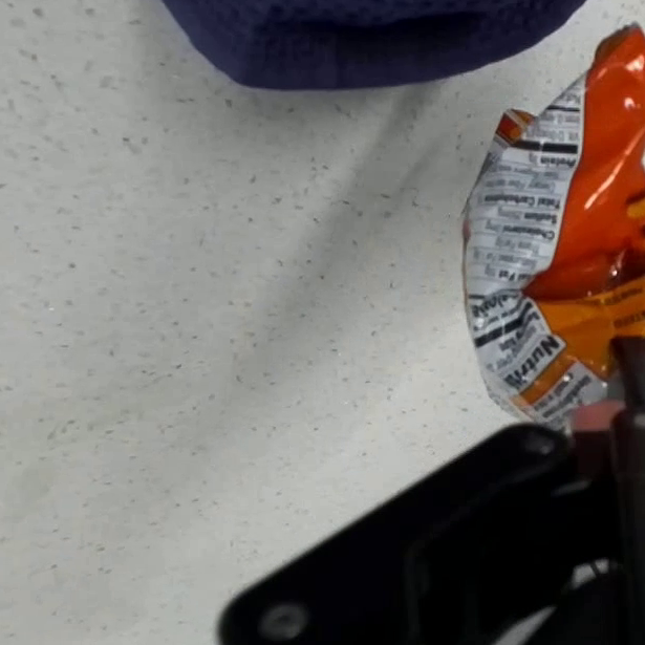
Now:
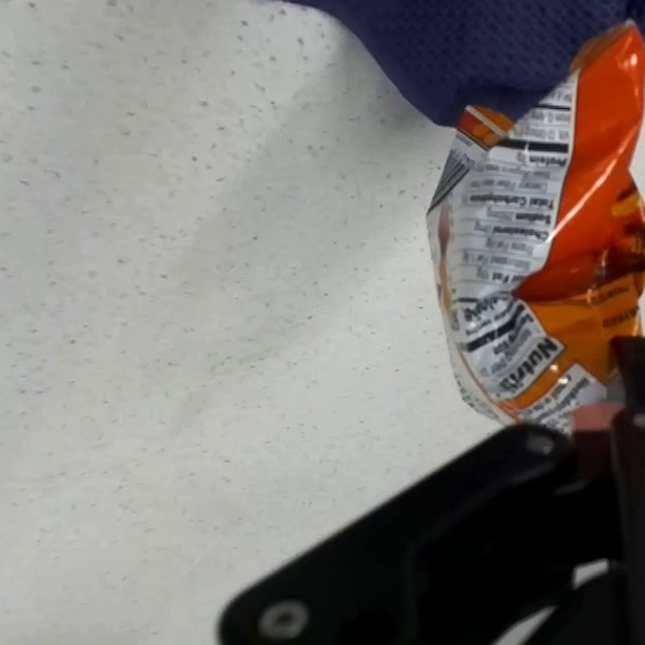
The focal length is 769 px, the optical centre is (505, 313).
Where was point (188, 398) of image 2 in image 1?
[24, 474]
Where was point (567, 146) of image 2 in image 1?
moved
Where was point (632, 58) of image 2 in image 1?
moved
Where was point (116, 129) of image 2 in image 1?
out of view
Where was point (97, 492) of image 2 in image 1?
out of view
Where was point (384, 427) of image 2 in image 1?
[312, 498]
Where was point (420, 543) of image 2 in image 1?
on the gripper
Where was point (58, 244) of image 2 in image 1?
out of view
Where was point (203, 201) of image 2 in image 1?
out of view
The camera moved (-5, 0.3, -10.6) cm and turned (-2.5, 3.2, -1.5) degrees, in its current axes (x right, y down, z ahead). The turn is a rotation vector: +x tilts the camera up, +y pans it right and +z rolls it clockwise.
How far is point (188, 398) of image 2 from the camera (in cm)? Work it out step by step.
Match in image 1: (24, 474)
Lens distortion: small
Without the rotation = (24, 474) rotated by (2.5, -3.2, 1.5) degrees = (-38, 431)
Shift in x = -38 - 188 = -226 px
Pixels from centre = -38 - 505 = -543 px
Depth = (focal length * move right - pixels from centre * move ahead) / shift = (769 * (-5) - (-543) * (-10.6)) / (-226) = (-3845 - 5755.8) / (-226) = -9600.8 / (-226) = 42.5 cm
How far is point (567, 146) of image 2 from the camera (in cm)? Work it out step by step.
Match in image 1: it moved, so can't triangulate
Estimated depth ≈ 16.3 cm
